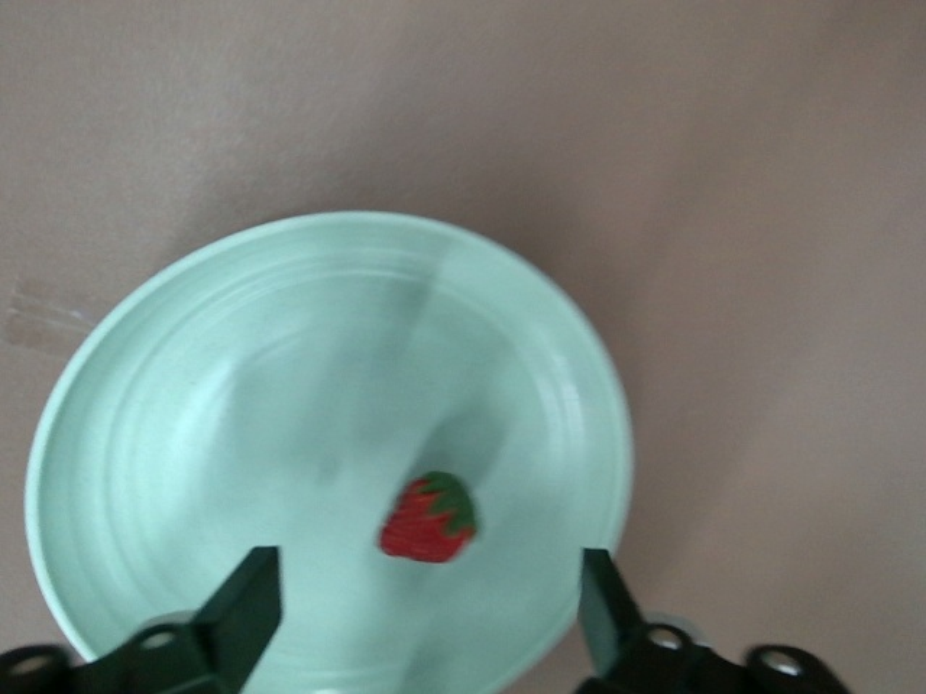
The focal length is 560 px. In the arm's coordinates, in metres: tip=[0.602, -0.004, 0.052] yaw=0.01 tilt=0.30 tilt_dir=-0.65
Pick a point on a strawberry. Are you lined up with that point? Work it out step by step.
Strawberry: at (427, 521)
Spot straight below the gripper: (415, 507)
Gap right in the picture ≈ 0.004 m
Gap up in the picture ≈ -0.004 m
Picture right, in the arm's axes = (cos(yaw), sin(yaw)) = (cos(0.01), sin(0.01)) = (1.000, 0.010)
Picture up, in the arm's axes = (-sin(yaw), cos(yaw)) = (-0.010, 1.000)
Move = gap right × picture right + gap up × picture up = 0.004 × (1.000, 0.010) + (-0.004) × (-0.010, 1.000) = (0.004, -0.004) m
Target = tip + move = (0.602, -0.004) + (0.004, -0.004) = (0.606, -0.008) m
Length of the move = √(0.004² + (-0.004)²) = 0.006 m
Lined up (within 0.02 m)? 0.006 < 0.02, so yes
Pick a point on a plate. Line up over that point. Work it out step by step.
Plate: at (129, 378)
Spot straight below the gripper: (415, 507)
Gap right in the picture ≈ -0.086 m
Gap up in the picture ≈ 0.051 m
Picture right, in the arm's axes = (cos(yaw), sin(yaw)) = (cos(0.01), sin(0.01)) = (1.000, 0.010)
Picture up, in the arm's axes = (-sin(yaw), cos(yaw)) = (-0.010, 1.000)
Move = gap right × picture right + gap up × picture up = -0.086 × (1.000, 0.010) + 0.051 × (-0.010, 1.000) = (-0.087, 0.050) m
Target = tip + move = (0.602, -0.004) + (-0.087, 0.050) = (0.515, 0.046) m
Length of the move = √((-0.087)² + 0.050²) = 0.100 m
Lined up already (within 0.02 m)? 0.100 ≥ 0.02, so no
